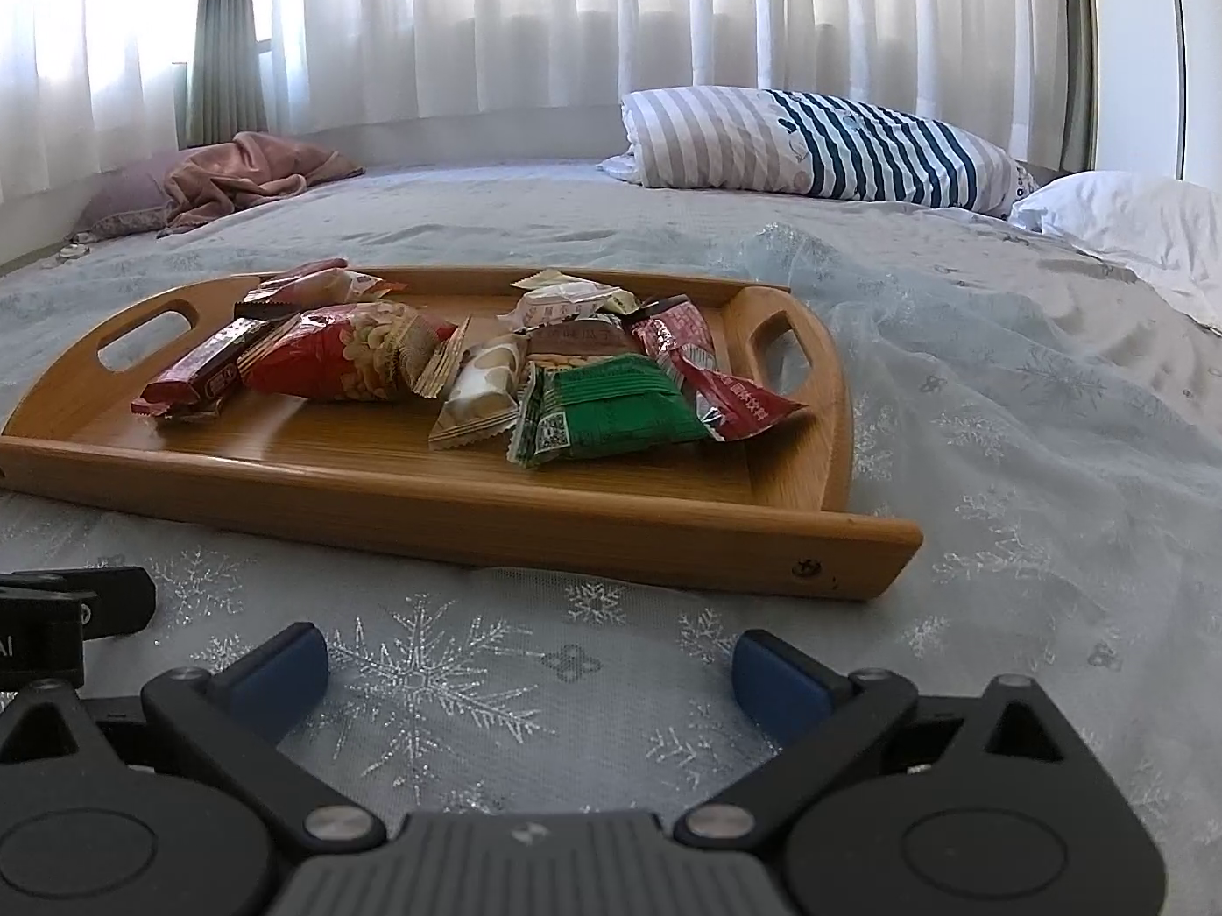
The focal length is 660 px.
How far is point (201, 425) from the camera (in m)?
0.26
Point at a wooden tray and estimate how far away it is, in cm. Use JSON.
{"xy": [741, 515], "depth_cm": 16.0}
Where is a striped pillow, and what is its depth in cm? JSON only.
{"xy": [693, 136], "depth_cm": 101.7}
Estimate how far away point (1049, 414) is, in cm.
24.9
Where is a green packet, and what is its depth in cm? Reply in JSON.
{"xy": [619, 404], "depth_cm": 21.9}
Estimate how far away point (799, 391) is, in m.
0.22
